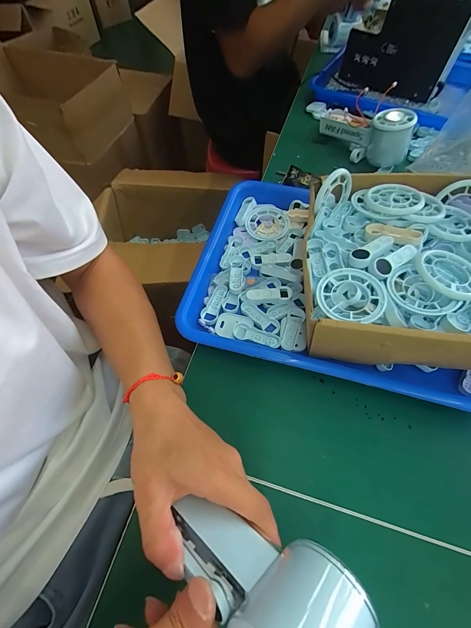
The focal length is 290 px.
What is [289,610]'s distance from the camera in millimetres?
137

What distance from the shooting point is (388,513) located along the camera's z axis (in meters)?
0.234

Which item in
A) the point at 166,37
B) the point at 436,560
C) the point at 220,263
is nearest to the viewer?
the point at 436,560

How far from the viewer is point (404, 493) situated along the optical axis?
0.792 ft

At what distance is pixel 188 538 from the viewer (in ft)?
0.598

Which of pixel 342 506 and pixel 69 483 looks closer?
pixel 342 506

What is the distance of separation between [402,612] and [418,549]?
0.042 meters

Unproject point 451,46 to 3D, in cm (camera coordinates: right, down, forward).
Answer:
(35.5, -43.9, 47.4)

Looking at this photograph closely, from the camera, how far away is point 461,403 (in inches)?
9.81

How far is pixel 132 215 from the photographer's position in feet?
2.644

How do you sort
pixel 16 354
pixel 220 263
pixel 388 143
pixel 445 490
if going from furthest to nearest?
1. pixel 388 143
2. pixel 220 263
3. pixel 445 490
4. pixel 16 354

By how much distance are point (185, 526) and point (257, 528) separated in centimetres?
4.6

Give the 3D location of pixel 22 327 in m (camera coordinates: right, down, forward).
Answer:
(-0.144, 0.009, 0.195)

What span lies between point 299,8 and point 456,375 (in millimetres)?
943

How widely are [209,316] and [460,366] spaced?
0.241m

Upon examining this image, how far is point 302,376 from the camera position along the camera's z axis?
289 millimetres

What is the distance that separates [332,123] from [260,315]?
14.49 inches

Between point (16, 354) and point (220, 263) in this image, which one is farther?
point (220, 263)

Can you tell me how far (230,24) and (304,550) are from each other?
0.822 m

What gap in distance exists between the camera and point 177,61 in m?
1.013

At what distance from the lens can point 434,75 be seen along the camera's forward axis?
51.4cm

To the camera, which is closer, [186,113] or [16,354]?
[16,354]

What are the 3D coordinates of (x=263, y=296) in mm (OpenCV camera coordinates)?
(31, -20, 318)
